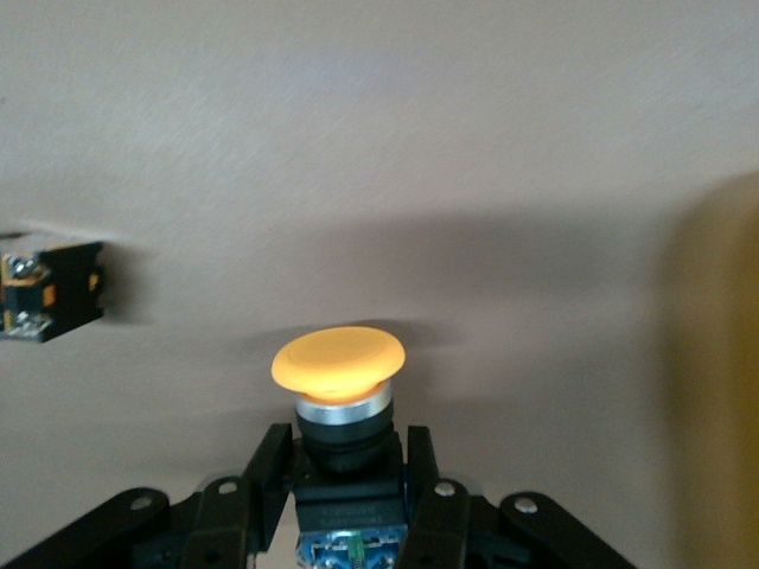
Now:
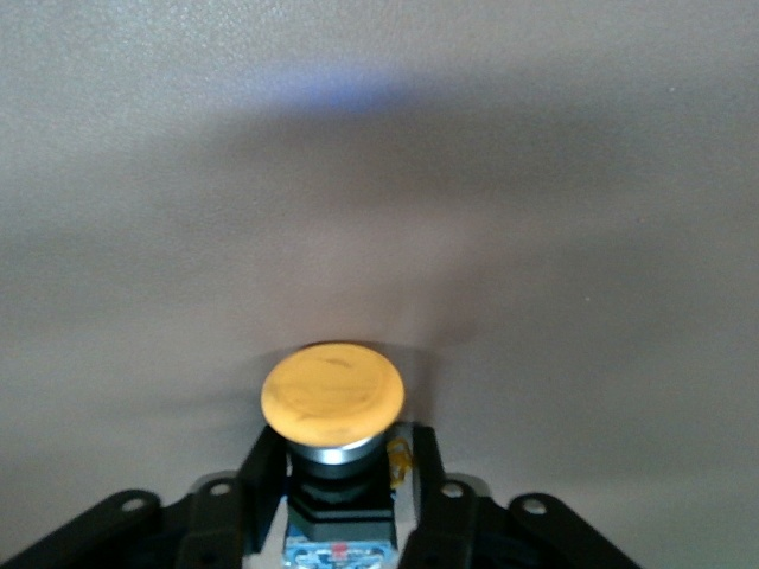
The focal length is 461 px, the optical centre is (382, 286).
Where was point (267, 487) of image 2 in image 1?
on the gripper
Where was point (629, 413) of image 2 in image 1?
out of view
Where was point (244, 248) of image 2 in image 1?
out of view
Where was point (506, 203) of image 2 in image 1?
out of view
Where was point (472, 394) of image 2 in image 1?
out of view
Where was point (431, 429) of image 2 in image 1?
on the gripper
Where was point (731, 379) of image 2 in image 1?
out of view
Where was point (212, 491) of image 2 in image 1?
on the gripper
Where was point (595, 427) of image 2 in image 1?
out of view
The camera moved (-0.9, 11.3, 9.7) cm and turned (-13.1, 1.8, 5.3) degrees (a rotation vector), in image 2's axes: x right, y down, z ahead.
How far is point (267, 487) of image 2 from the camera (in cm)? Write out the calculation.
In image 1: it moves with the camera, so can't triangulate
Estimated depth ≈ 13.0 cm
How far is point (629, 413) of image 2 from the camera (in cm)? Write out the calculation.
In image 1: out of view, so can't triangulate
Estimated depth ≈ 15.4 cm
